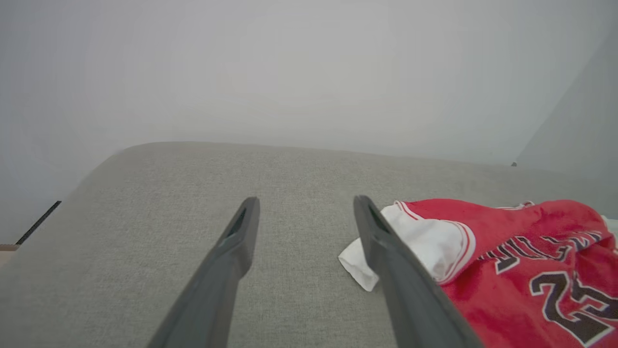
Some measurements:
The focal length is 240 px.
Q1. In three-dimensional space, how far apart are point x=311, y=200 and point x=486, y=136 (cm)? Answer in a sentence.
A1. A string stretched from point x=311, y=200 to point x=486, y=136 would measure 58.5 centimeters.

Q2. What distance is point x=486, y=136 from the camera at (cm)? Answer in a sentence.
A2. Seen from the camera, point x=486, y=136 lies at a depth of 62.6 centimeters.

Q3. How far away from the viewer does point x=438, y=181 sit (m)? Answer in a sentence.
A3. Point x=438, y=181 has a depth from the camera of 0.382 meters.

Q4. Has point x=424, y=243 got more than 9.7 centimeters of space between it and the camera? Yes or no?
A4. yes

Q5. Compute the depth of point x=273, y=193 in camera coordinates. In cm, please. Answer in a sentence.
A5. The depth of point x=273, y=193 is 31.9 centimeters.

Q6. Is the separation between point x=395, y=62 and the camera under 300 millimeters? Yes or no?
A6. no

